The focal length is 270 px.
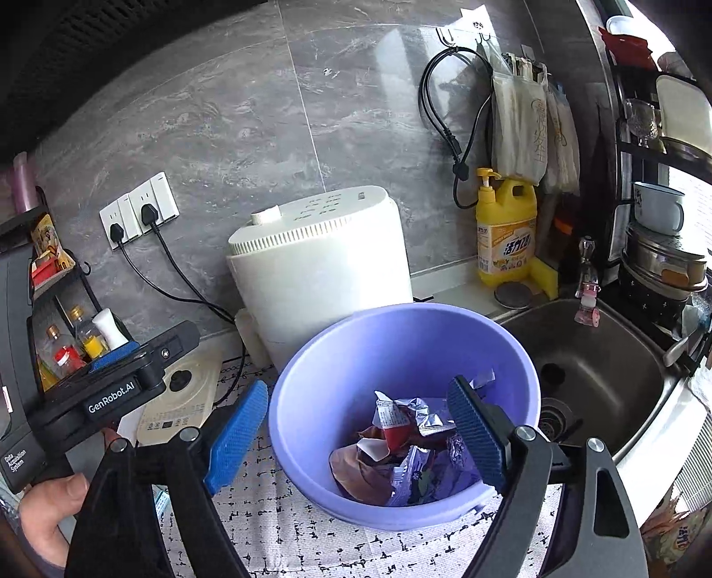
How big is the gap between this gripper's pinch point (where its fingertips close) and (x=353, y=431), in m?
0.190

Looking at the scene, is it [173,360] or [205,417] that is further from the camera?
[205,417]

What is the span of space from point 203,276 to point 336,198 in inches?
11.87

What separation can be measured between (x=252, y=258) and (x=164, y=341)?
13.2 centimetres

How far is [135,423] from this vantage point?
0.373m

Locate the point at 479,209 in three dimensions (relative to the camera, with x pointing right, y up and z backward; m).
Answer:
(0.231, 0.179, -0.451)

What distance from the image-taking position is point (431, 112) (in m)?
0.383

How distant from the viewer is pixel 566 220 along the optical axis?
465 millimetres

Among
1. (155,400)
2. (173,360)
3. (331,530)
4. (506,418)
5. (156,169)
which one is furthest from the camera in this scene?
(155,400)

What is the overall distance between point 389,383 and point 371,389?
0.021m

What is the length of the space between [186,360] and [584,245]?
83.4 centimetres

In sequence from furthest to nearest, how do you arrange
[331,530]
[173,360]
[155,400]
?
[155,400] > [331,530] > [173,360]

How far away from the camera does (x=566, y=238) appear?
470 millimetres

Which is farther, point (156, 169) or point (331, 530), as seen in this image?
point (156, 169)

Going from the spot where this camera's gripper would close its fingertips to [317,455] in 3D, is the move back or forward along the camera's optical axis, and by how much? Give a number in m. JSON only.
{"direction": "forward", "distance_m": 0.088}

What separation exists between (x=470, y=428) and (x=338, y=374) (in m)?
0.186

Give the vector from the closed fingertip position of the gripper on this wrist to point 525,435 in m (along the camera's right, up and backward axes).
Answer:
(0.053, -0.005, 0.062)

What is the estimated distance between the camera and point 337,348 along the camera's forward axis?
0.833 feet

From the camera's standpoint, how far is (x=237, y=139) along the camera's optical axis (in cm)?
35.6

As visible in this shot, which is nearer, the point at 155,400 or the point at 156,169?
the point at 156,169

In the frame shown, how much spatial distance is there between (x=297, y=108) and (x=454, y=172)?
296 mm

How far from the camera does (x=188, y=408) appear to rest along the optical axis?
0.375m

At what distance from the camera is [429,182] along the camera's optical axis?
0.457 m

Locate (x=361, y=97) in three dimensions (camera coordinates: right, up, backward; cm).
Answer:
(0.9, 34.8, -36.1)

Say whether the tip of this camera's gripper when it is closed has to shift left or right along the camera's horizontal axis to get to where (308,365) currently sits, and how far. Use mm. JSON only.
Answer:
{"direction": "left", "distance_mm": 43}

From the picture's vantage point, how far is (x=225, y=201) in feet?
1.319

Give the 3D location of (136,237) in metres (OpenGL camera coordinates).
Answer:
(-0.404, 0.124, -0.373)
